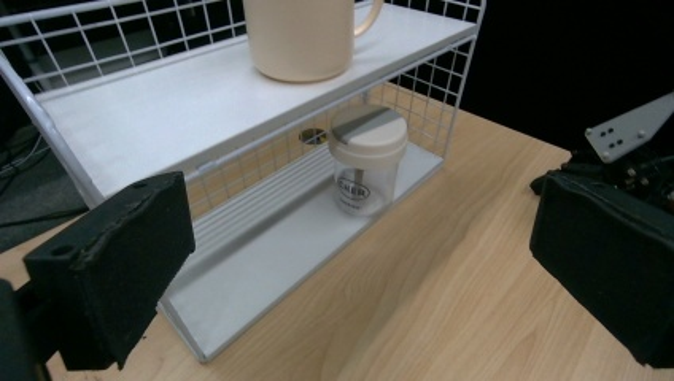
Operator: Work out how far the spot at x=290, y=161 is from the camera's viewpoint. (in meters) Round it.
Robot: 0.52 m
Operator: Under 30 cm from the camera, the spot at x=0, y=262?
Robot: no
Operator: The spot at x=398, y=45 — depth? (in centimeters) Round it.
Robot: 32 cm
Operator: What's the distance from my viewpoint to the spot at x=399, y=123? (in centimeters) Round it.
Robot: 35 cm
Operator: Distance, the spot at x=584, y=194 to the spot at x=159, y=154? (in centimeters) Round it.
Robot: 20 cm
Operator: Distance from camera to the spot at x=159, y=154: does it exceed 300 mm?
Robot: no
